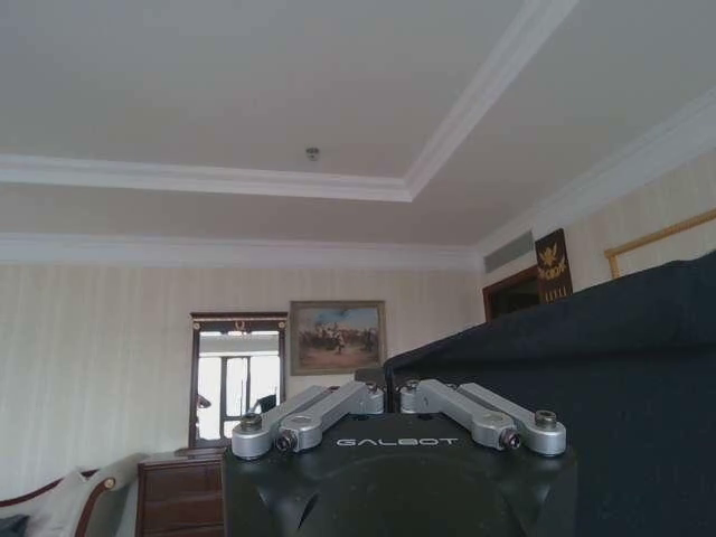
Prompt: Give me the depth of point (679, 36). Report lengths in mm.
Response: 1617 mm

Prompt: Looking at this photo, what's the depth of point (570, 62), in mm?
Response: 1721 mm

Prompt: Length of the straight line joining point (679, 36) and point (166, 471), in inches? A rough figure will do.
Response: 132 in

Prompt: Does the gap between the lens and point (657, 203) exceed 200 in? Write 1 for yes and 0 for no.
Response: 0

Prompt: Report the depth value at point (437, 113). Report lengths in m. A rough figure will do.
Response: 2.23 m

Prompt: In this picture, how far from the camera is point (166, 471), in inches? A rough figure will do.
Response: 106 in

